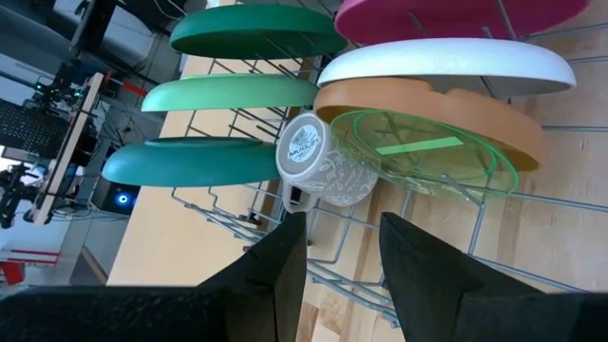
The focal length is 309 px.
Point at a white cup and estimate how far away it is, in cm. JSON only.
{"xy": [318, 161], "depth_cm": 32.7}
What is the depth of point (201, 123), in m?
0.875
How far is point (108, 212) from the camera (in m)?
2.514
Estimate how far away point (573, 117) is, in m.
0.299
